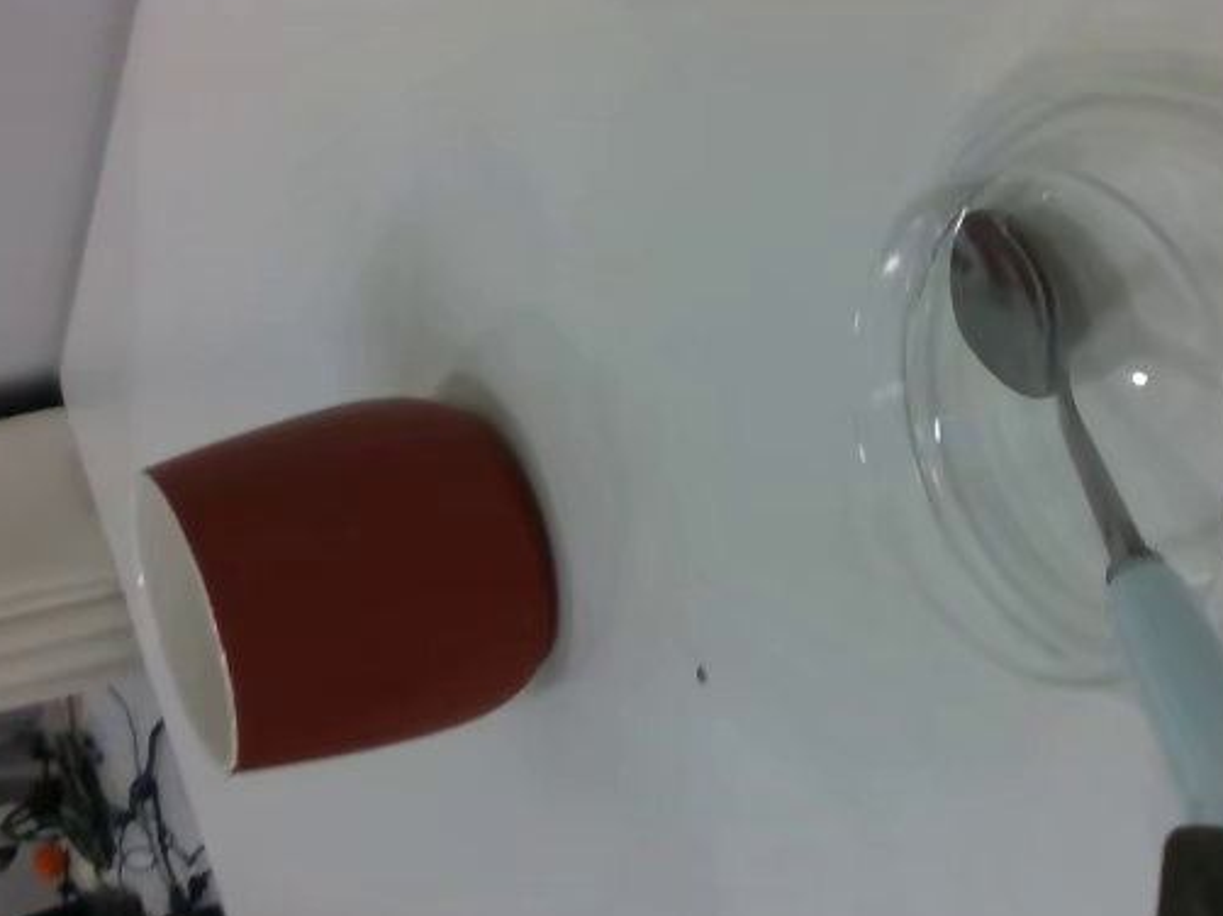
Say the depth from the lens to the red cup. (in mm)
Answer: Looking through the camera, the red cup is about 354 mm away.
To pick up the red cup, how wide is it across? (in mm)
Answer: The estimated width of the red cup is 111 mm.
